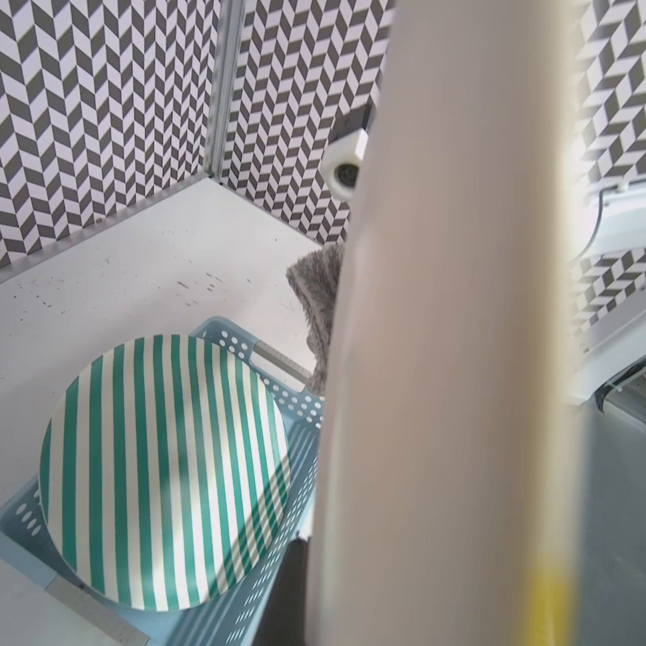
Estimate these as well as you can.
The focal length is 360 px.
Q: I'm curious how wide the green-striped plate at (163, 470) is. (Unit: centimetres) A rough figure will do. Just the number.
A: 24
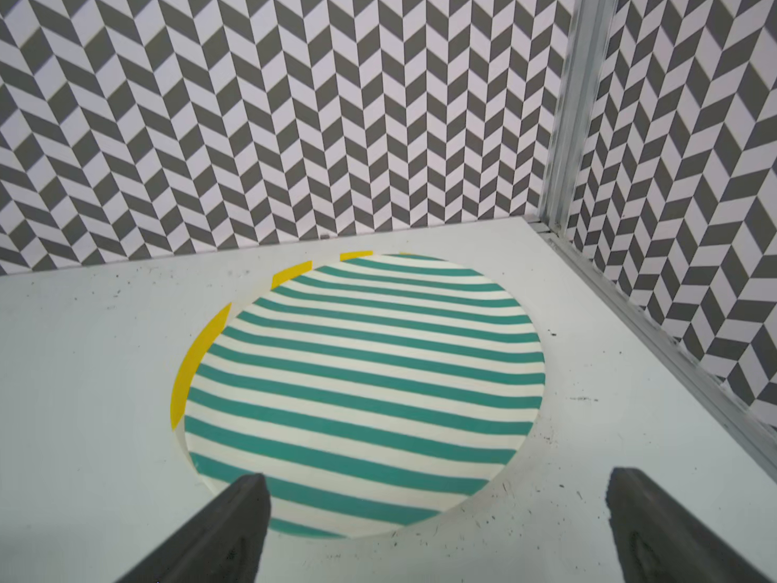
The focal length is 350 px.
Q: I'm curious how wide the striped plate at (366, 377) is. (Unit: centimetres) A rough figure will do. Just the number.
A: 26
